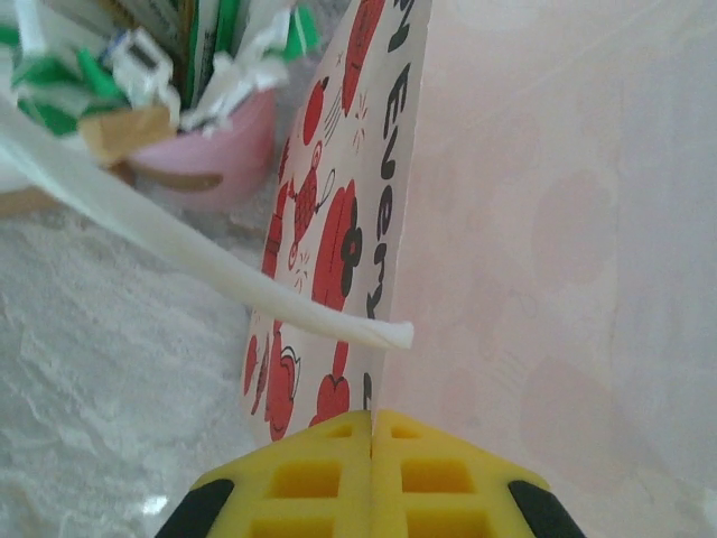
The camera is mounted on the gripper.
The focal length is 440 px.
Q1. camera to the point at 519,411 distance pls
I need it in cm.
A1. The camera is 33.0 cm from the point at 519,411.

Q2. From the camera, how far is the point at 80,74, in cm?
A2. Around 14.2 cm.

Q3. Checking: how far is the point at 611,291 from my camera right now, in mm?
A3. It's about 352 mm away.

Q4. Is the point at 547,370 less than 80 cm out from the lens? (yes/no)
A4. Yes

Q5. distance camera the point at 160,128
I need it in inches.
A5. 6.1 in.

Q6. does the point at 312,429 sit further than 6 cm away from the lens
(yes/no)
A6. Yes

